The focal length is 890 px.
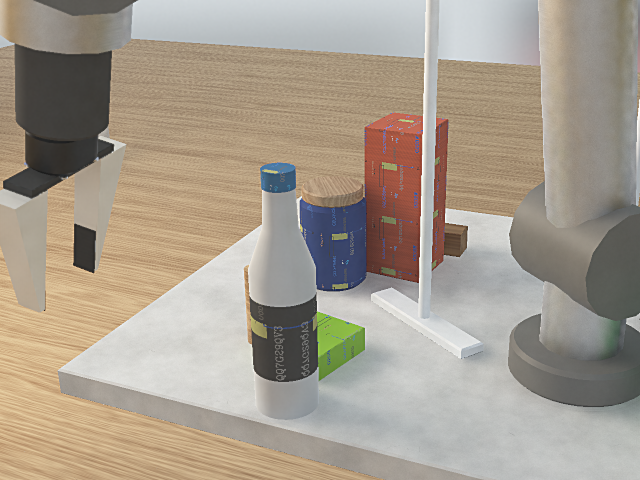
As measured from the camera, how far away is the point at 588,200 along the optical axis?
0.77 meters

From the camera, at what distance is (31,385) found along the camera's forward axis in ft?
6.85

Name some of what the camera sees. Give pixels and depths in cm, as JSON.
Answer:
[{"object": "block", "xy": [455, 239], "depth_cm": 113.8}, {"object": "box", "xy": [401, 194], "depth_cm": 104.6}]

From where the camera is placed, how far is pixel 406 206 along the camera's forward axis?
3.438 ft

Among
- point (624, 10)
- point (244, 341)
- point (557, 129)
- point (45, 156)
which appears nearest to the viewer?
point (45, 156)

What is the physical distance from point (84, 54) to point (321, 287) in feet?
1.88

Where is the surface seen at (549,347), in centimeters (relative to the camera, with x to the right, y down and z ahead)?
(21.9, 10.2, 85.0)

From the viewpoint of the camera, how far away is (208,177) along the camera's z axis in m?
3.49

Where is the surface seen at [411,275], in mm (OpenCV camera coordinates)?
(110, 43, 1077)

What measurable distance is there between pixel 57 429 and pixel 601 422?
1.41 m

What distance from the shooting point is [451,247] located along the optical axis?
45.06 inches

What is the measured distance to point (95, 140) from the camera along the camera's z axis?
579 mm

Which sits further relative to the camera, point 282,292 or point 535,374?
point 535,374

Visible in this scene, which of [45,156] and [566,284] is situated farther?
[566,284]

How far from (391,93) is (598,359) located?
4.00 meters

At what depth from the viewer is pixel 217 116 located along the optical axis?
171.65 inches

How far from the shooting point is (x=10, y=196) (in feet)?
1.79

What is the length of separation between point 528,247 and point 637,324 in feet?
0.72
